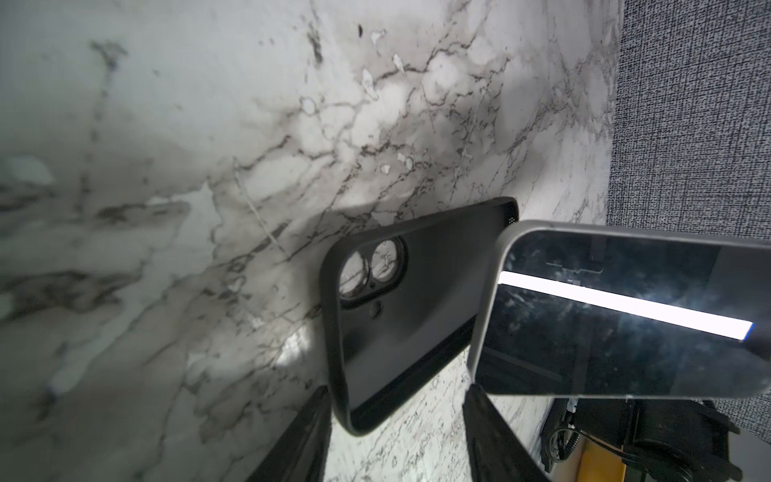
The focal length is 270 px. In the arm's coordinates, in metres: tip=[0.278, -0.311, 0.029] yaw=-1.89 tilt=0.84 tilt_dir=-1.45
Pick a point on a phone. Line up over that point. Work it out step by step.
Phone: pixel (617, 312)
Going straight down, the gripper lands at: (358, 378)
Error right in the image ≈ 0.066 m
Error up in the image ≈ 0.026 m
Image right, in the arm's axes = (cos(yaw), sin(yaw)) = (cos(-1.89), sin(-1.89)) = (-0.314, -0.949)
Image up, in the arm's axes = (-sin(yaw), cos(yaw)) = (0.949, -0.314)
Move = error right × image right + error up × image up = 0.066 × (-0.314, -0.949) + 0.026 × (0.949, -0.314) = (0.004, -0.071) m
New position = tip + move = (0.278, -0.311) + (0.004, -0.071) = (0.282, -0.382) m
Length of the move = √(0.004² + (-0.071)²) = 0.071 m
Lined up before the move (within 0.02 m)? 0.071 ≥ 0.02, so no
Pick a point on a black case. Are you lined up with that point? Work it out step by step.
Black case: pixel (397, 332)
Going straight down, the gripper lands at: (358, 378)
Error right in the image ≈ 0.023 m
Error up in the image ≈ 0.011 m
Image right, in the arm's axes = (cos(yaw), sin(yaw)) = (cos(-1.89), sin(-1.89)) = (-0.314, -0.949)
Image up, in the arm's axes = (-sin(yaw), cos(yaw)) = (0.949, -0.314)
Move = error right × image right + error up × image up = 0.023 × (-0.314, -0.949) + 0.011 × (0.949, -0.314) = (0.003, -0.025) m
New position = tip + move = (0.278, -0.311) + (0.003, -0.025) = (0.281, -0.336) m
Length of the move = √(0.003² + (-0.025)²) = 0.025 m
Lined up (within 0.02 m)? 0.025 ≥ 0.02, so no
